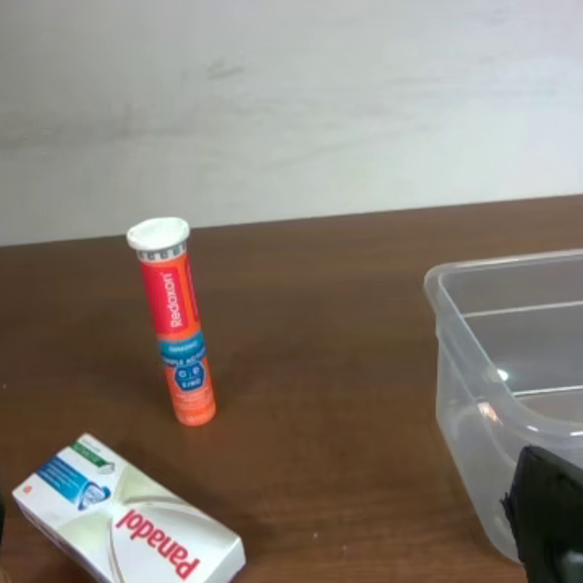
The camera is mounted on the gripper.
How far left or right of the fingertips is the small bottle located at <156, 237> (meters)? 0.054 to the left
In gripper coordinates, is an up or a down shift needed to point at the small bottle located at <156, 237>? down
